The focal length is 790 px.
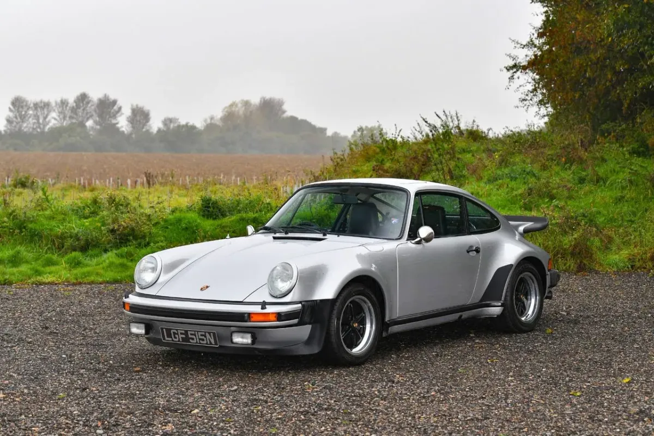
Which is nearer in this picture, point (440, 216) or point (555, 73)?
point (440, 216)

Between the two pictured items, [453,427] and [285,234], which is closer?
[453,427]

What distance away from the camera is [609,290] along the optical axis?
1133 cm

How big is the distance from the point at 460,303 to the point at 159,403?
319 centimetres

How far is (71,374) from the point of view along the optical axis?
6.27 metres

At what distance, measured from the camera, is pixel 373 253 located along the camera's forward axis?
6.52 m

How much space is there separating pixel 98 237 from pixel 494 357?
9730 millimetres

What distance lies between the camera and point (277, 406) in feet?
17.2

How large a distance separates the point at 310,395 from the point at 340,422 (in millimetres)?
642

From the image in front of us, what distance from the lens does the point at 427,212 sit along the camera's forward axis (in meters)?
7.31

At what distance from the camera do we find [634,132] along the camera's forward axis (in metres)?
21.8

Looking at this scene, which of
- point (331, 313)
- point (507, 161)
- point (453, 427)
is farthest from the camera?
point (507, 161)

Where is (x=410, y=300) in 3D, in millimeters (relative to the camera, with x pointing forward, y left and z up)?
(6809, -719, -709)

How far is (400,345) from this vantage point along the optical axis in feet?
24.2

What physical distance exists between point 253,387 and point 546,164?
648 inches

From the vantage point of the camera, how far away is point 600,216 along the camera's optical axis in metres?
16.4

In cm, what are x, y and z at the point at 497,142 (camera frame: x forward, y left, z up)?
(2447, -526, 233)

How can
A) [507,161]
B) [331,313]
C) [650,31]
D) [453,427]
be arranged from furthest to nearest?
[507,161] → [650,31] → [331,313] → [453,427]

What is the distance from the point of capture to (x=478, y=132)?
25625mm

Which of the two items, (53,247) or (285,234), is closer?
(285,234)

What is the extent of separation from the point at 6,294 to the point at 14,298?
1.65 ft

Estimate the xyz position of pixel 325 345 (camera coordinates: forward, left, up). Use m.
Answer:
(6.10, 0.01, -0.98)

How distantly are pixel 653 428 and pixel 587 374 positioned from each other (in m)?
1.44
